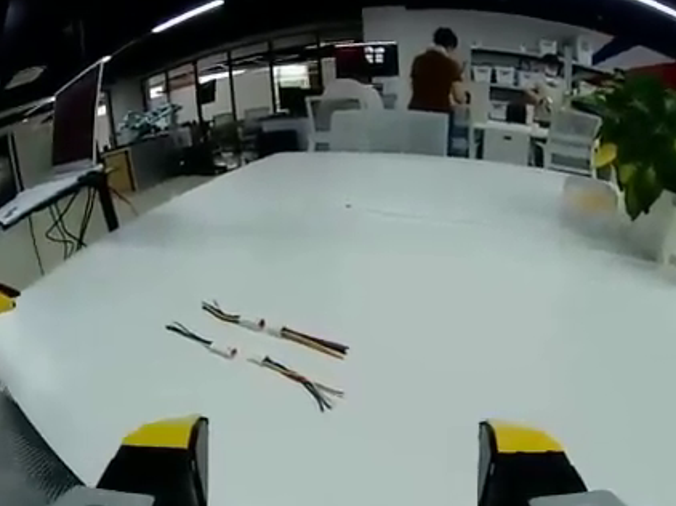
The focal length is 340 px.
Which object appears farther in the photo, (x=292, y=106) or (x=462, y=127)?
(x=292, y=106)

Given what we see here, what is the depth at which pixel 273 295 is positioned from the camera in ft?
1.251

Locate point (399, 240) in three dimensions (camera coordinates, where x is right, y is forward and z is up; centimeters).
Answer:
(9.0, 49.2, 1.8)

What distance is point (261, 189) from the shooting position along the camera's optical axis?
812mm

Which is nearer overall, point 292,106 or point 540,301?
point 540,301

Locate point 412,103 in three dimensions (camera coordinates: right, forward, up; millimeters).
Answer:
(572, 2407, 1166)

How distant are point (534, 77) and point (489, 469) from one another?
236.29 inches

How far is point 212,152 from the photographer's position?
507.4 cm

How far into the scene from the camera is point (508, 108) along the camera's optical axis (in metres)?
4.656

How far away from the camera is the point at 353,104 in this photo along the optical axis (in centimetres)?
228.5

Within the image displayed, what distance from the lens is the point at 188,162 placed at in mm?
5107

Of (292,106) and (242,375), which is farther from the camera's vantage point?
(292,106)

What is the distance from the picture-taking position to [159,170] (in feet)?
16.114

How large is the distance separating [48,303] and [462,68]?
2.812 meters

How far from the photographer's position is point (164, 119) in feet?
16.655

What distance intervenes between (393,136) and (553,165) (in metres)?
2.029

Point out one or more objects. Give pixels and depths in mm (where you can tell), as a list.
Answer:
- potted plant (668, 152)
- person (431, 66): 2210 mm

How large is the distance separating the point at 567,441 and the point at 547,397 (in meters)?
0.045
